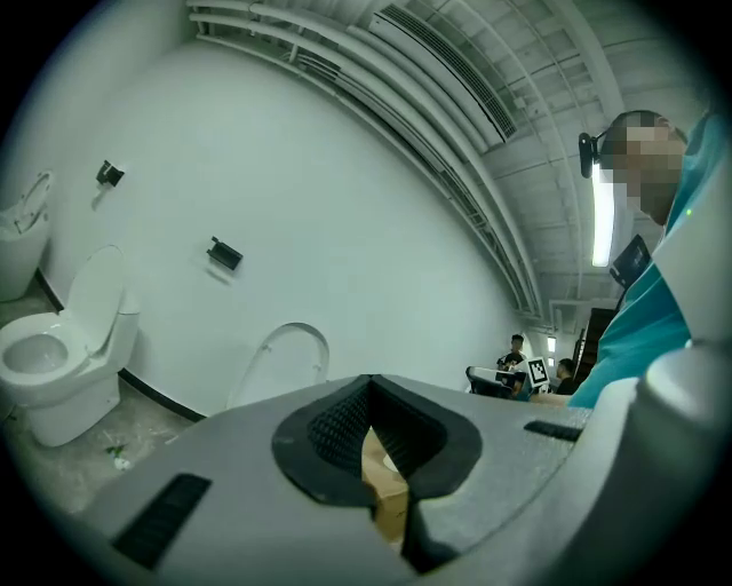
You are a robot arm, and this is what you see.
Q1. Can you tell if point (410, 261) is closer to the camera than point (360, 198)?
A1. No.

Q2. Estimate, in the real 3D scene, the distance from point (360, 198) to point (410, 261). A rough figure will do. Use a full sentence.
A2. The actual distance between point (360, 198) and point (410, 261) is close to 2 feet.

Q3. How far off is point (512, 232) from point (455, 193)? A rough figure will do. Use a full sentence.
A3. The actual distance between point (455, 193) and point (512, 232) is close to 2 feet.

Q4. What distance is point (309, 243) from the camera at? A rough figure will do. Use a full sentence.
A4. Seen from the camera, point (309, 243) lies at a depth of 3 feet.

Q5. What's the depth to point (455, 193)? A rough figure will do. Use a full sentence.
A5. From where the picture was taken, point (455, 193) is about 5 feet away.

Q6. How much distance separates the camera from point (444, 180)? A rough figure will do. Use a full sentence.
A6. In this image, the depth of point (444, 180) is roughly 5 feet.

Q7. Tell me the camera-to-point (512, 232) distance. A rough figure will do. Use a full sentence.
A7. The depth of point (512, 232) is 5 feet.

